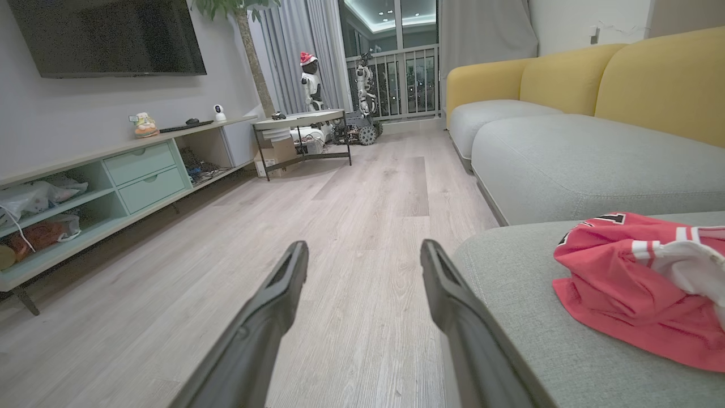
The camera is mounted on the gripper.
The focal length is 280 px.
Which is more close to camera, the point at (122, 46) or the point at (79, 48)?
the point at (79, 48)

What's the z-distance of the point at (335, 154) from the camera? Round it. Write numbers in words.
two hundred sixty-two centimetres

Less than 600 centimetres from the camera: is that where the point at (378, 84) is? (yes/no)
yes

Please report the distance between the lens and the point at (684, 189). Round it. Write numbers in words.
fifty-seven centimetres

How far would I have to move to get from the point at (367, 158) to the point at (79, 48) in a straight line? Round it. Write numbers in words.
one hundred ninety-nine centimetres

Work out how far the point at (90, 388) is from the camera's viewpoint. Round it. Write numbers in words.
seventy-two centimetres

